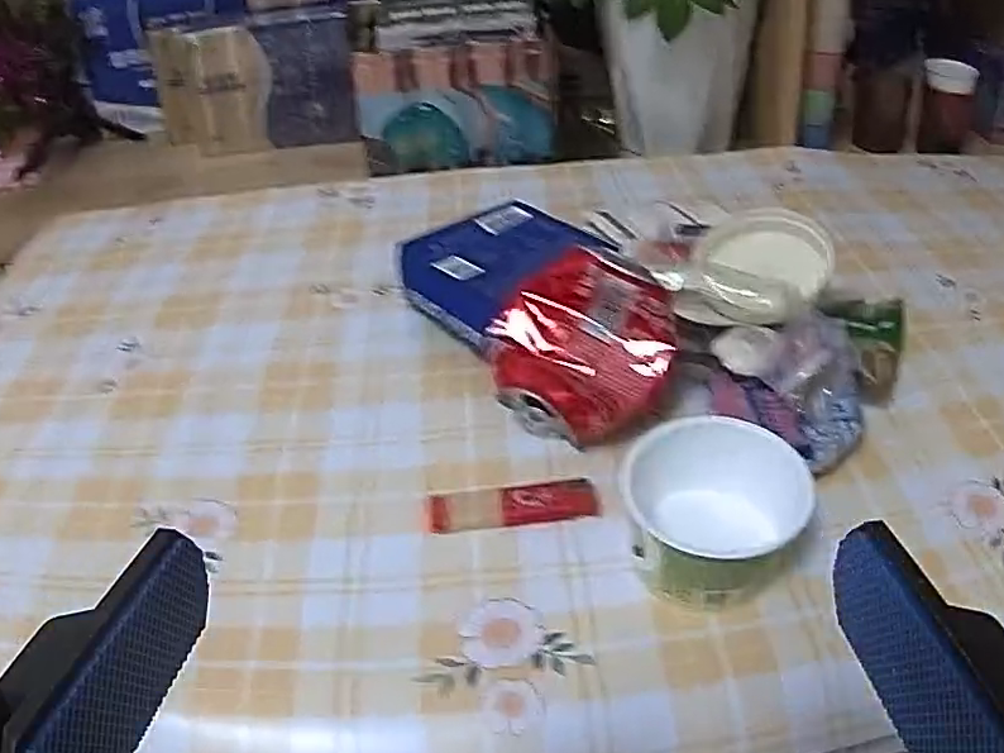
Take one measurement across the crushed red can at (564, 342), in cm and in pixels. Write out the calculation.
True span ≈ 10.2 cm
Endpoints: (495, 317), (666, 380)
Span in pixels = sqrt((666 - 495)^2 + (380 - 317)^2) = 182 px
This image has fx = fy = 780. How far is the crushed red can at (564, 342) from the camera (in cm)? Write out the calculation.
Distance = focal length * true span / span in pixels = 780 * 10.2 / 182 = 43.7 cm
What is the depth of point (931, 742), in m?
0.074
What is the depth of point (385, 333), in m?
0.533
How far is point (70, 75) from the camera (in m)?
0.950
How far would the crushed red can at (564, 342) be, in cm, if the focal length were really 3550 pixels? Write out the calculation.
Distance = focal length * true span / span in pixels = 3550 * 10.2 / 182 = 199.0 cm
